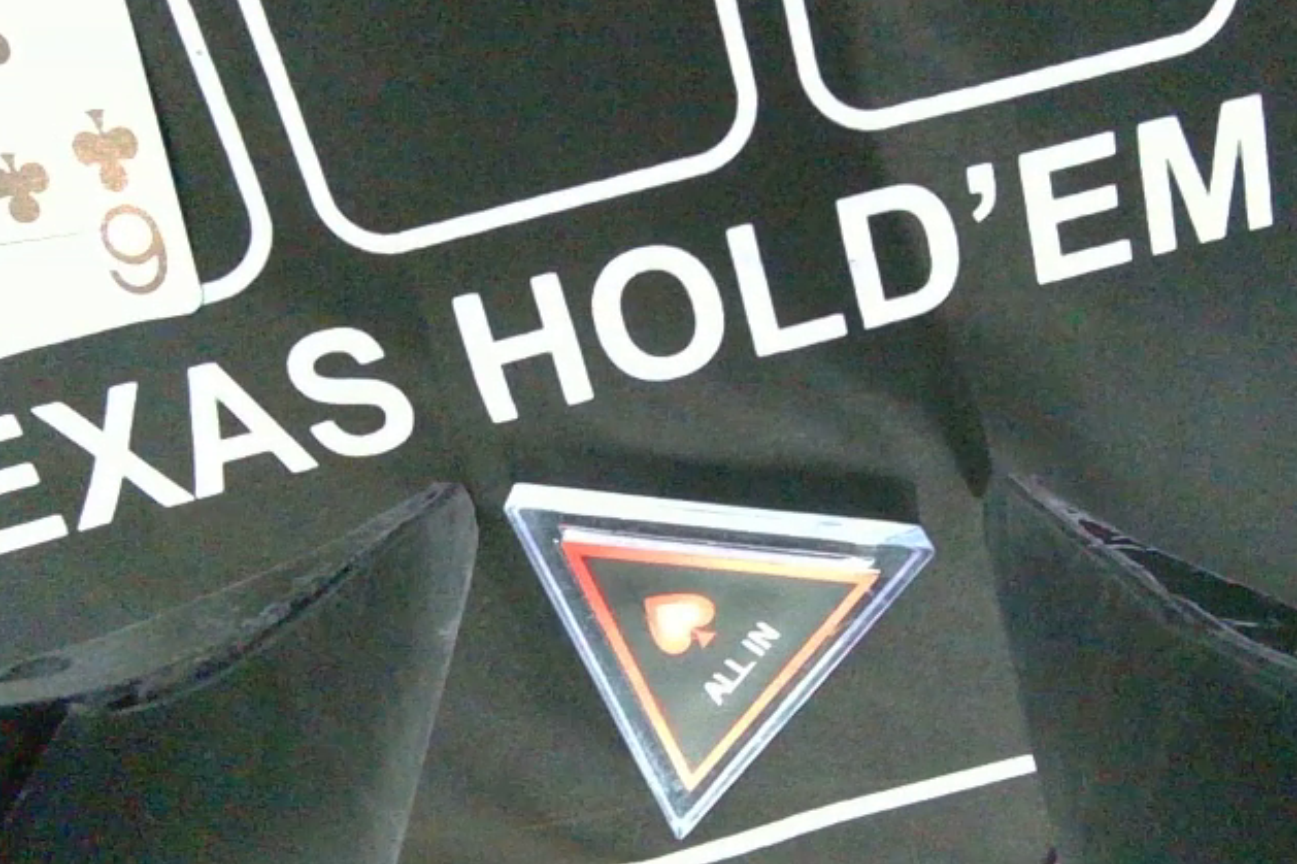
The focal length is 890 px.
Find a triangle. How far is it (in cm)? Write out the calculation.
Pixel: (716, 601)
Edge pixels: (588, 667), (865, 520)
Apparent size = √((865 - 588)² + (667 - 520)²) = 314 px
Physical size ≈ 5.4 cm
Depth = focal length · physical size / apparent size = 890 · 5.4 / 314 = 15.3 cm
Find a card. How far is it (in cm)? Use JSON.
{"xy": [23, 250], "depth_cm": 13.7}
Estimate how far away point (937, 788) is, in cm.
17.4
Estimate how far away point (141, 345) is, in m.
0.14
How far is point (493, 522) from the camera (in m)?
0.15
